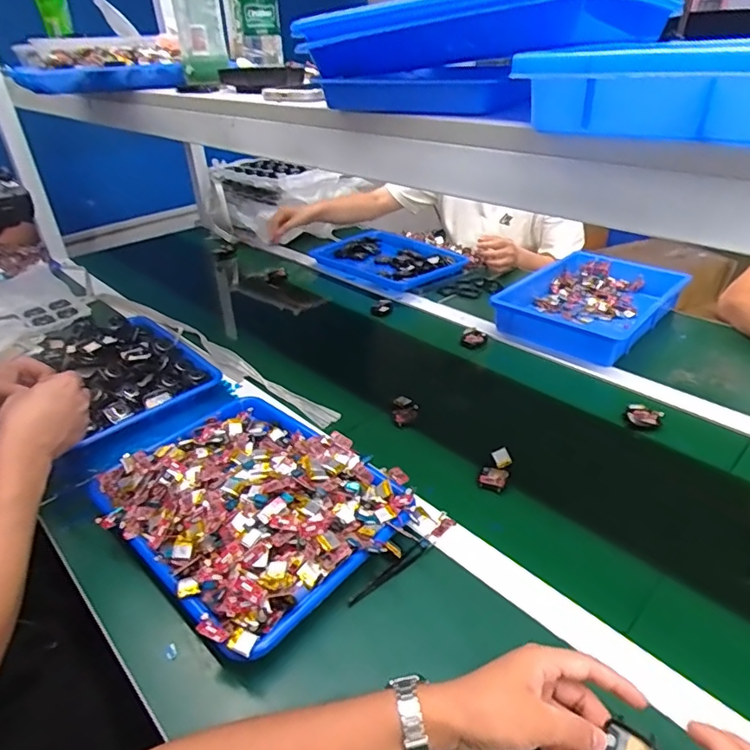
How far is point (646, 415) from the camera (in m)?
0.74
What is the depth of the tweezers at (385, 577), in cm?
55.6
